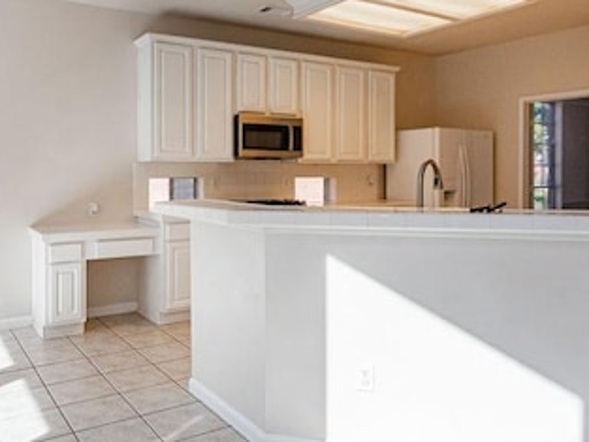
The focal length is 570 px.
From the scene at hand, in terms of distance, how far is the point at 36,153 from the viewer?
452cm

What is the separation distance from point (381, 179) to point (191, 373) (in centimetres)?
386

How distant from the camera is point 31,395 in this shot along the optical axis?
331 centimetres

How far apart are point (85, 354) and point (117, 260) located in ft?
3.87

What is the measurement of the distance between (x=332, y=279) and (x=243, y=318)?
516mm

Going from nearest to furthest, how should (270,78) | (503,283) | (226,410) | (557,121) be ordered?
(503,283), (226,410), (270,78), (557,121)

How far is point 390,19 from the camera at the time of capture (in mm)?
4659

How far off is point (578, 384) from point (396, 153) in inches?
173

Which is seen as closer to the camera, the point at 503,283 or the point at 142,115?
the point at 503,283

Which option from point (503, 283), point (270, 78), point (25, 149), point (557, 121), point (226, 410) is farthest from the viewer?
point (557, 121)

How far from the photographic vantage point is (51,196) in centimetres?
463

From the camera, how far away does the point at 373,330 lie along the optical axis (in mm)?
2565

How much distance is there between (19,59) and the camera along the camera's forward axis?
4353 mm

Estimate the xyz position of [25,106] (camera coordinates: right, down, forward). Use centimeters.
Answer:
(-219, -93, 442)

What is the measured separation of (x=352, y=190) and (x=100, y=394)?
391 cm

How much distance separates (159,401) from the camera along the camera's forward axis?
326cm

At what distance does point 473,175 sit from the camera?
653 cm

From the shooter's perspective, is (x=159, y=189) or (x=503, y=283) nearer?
(x=503, y=283)

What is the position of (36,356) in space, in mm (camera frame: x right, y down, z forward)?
(-1800, 932, 3956)

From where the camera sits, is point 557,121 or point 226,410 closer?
point 226,410

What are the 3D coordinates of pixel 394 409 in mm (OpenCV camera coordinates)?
(418, 798, 2602)

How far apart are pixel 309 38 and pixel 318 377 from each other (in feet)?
14.1

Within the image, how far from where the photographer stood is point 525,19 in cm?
541
